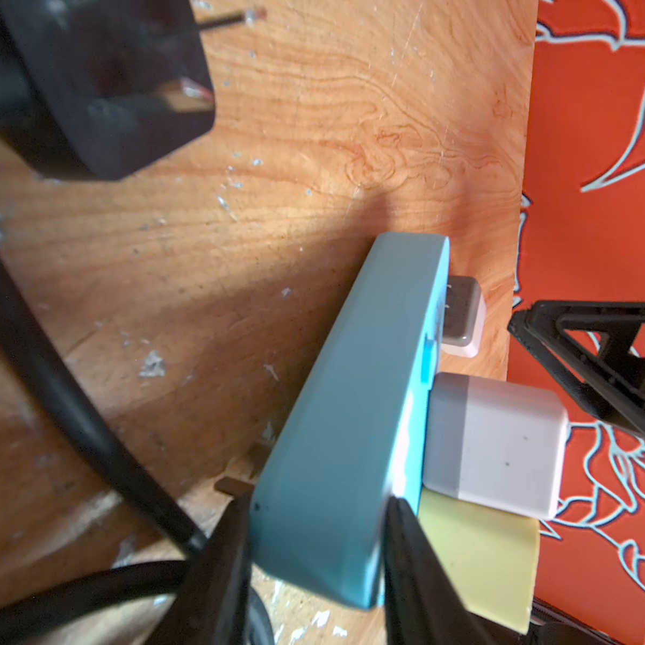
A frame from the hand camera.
Before grasping the blue socket block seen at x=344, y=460, what lateral and vertical alignment move is needed, in centimeters? Digits only. Use signs: + is right and down.
(0.8, -1.9)

What's the range from the camera to the blue socket block, in centimeters? Digits only.
8.7

